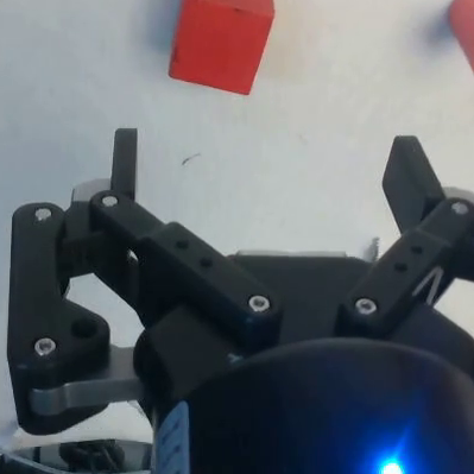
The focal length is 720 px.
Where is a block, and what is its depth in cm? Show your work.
Pixel: (228, 6)
Opposite edges: (180, 16), (268, 37)
Apparent span = sqrt((268 - 180)^2 + (37 - 16)^2) = 90 px
Physical span ≈ 4.8 cm
Depth = focal length * physical span / apparent span = 720 * 4.8 / 90 = 38.4 cm
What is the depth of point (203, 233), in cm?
55.8
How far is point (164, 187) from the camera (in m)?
0.530
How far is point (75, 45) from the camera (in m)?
0.458
